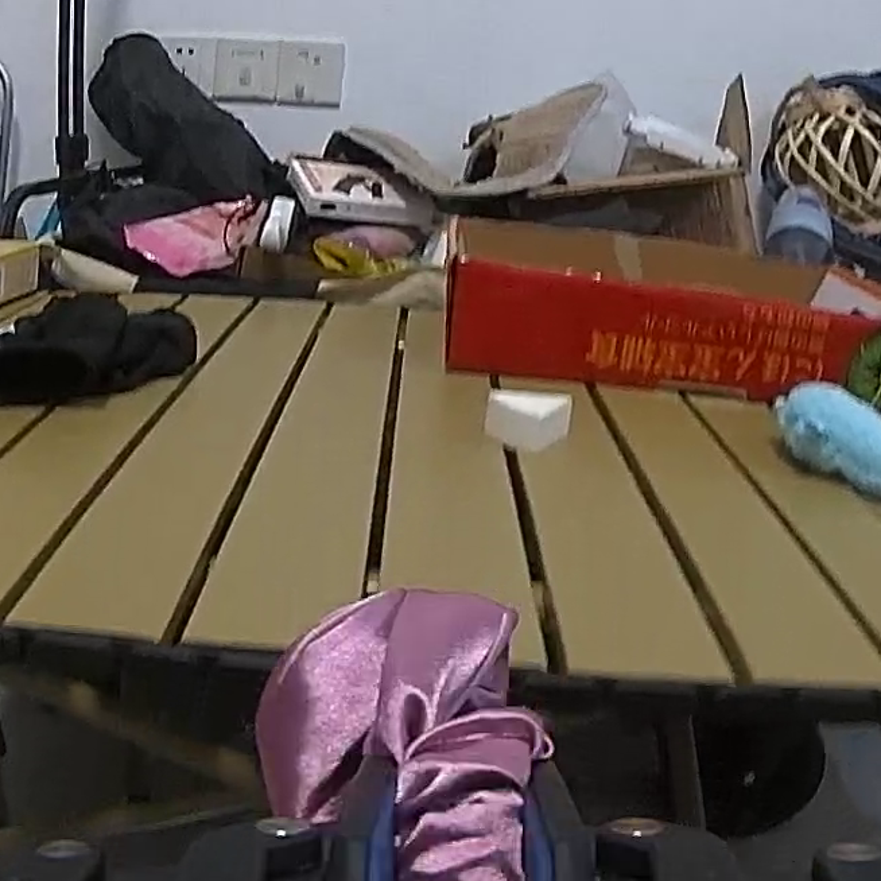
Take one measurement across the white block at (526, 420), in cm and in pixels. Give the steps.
True size ≈ 4.2 cm
Endpoints: (485, 418), (568, 423)
Size in pixels = √((568 - 485)² + (423 - 418)²) = 83 px
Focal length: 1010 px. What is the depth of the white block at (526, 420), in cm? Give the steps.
Depth = focal length × true size / size in pixels = 1010 × 4.2 / 83 = 51.1 cm
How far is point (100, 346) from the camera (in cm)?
50.5
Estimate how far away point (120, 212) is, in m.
0.950
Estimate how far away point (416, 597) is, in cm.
18.6
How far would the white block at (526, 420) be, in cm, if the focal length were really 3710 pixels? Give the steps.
Depth = focal length × true size / size in pixels = 3710 × 4.2 / 83 = 187.7 cm
